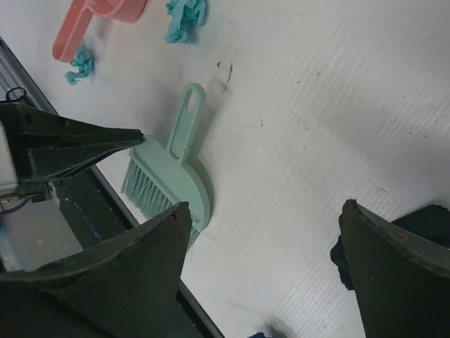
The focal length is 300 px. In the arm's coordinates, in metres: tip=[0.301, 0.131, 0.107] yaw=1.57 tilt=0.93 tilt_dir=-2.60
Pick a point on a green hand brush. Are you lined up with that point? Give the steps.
Green hand brush: at (163, 183)
Where the gripper would land if lowered straight down: (332, 179)
Offset right in the image: about -0.188 m
Offset up in the image: about -0.019 m
Image right, in the arm's axes = (cos(yaw), sin(yaw)) = (cos(1.57), sin(1.57)) = (0.001, 1.000)
Image up, in the arm's axes = (-sin(yaw), cos(yaw)) = (-1.000, 0.001)
Move = offset right * image right + offset up * image up = -0.188 * (0.001, 1.000) + (-0.019) * (-1.000, 0.001) = (0.019, -0.188) m
New position = tip + move = (0.301, 0.131) + (0.019, -0.188) = (0.320, -0.057) m
Distance to move = sqrt(0.019^2 + (-0.188)^2) = 0.189 m
Lined up (within 0.02 m)? 0.189 >= 0.02, so no
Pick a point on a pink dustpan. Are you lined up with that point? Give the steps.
Pink dustpan: at (72, 29)
Where the gripper would land if lowered straight down: (332, 179)
Offset right in the image: about -0.306 m
Offset up in the image: about 0.153 m
Image right, in the arm's axes = (cos(yaw), sin(yaw)) = (cos(1.57), sin(1.57)) = (0.001, 1.000)
Image up, in the arm's axes = (-sin(yaw), cos(yaw)) = (-1.000, 0.001)
Move = offset right * image right + offset up * image up = -0.306 * (0.001, 1.000) + 0.153 * (-1.000, 0.001) = (-0.153, -0.306) m
New position = tip + move = (0.301, 0.131) + (-0.153, -0.306) = (0.148, -0.175) m
Distance to move = sqrt((-0.153)^2 + (-0.306)^2) = 0.342 m
Lined up (within 0.02 m)? 0.342 >= 0.02, so no
